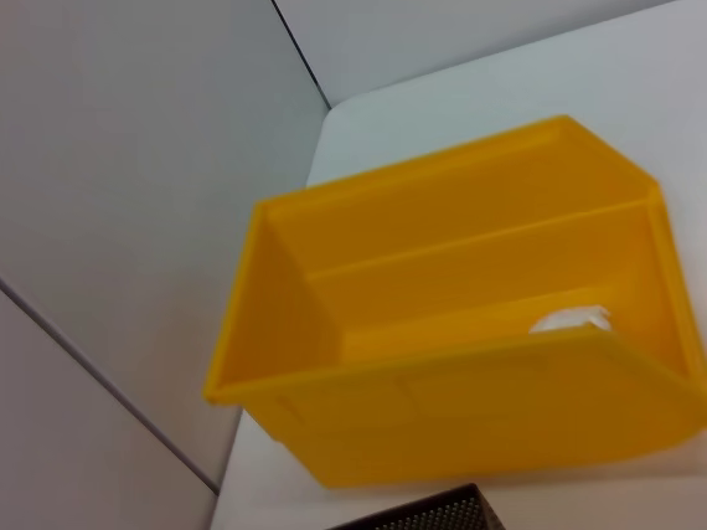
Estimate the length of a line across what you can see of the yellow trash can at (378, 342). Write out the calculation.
Real size ≈ 23.3 cm
Endpoints: (206, 388), (678, 265)
Apparent size = √((678 - 206)² + (388 - 265)²) = 488 px
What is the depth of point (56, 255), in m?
0.39
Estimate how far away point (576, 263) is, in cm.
43.4
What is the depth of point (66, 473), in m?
0.37
